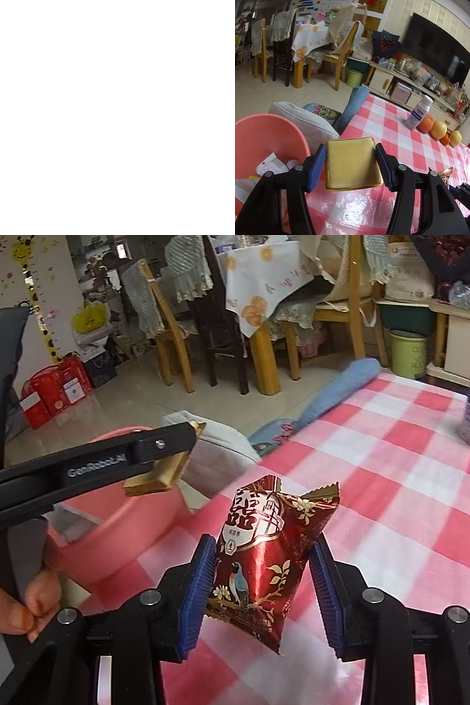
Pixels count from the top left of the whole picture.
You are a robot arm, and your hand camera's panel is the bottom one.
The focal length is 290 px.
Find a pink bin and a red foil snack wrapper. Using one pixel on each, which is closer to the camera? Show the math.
Pink bin: at (118, 520), depth ~ 22.9 cm
Red foil snack wrapper: at (268, 558), depth ~ 10.0 cm
Compare the depths: 10.0 < 22.9
Closer to the camera: red foil snack wrapper
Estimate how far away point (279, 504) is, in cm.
11.0
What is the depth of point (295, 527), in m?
0.107
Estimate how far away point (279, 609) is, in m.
0.094
